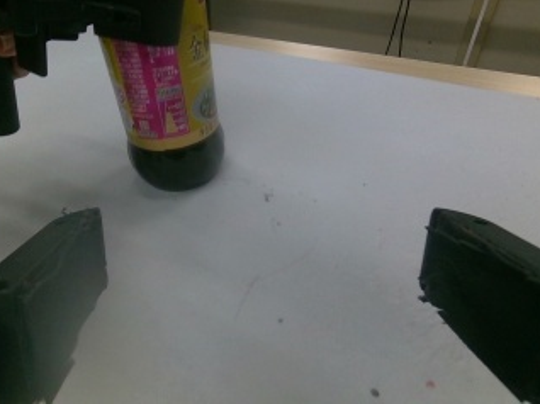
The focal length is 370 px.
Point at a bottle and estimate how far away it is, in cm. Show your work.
Location: (160, 75)
Edges: (118, 102), (212, 90)
Size in the image = sqrt((212 - 118)^2 + (102 - 90)^2) = 95 px
Actual size: about 5.4 cm
Depth = focal length * actual size / size in the image = 370 * 5.4 / 95 = 21.0 cm
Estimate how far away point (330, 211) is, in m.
0.219
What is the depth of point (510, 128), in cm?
26.8
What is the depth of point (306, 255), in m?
0.195
